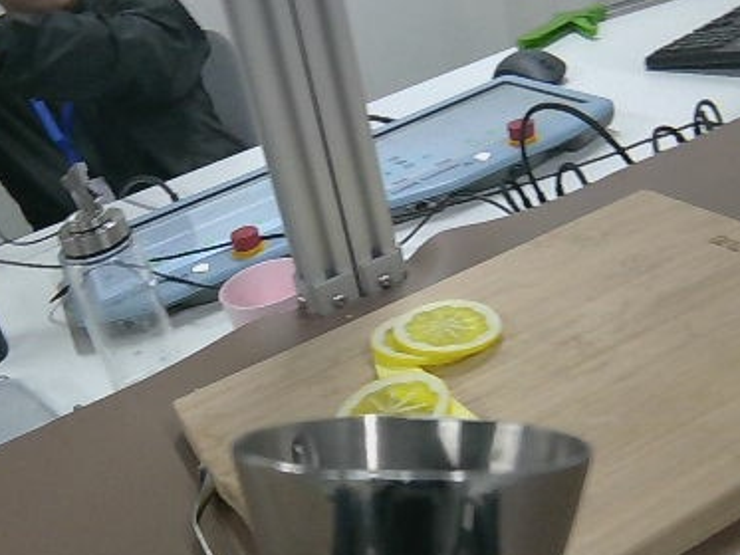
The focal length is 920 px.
depth reading for the polished steel cone-shaped jigger at (411, 540) - 106 millimeters.
direct distance the dark jacket at (70, 26)–the surface at (340, 171) - 754 millimeters.
direct distance the surface at (439, 104)–the polished steel cone-shaped jigger at (411, 540) - 1085 millimeters.
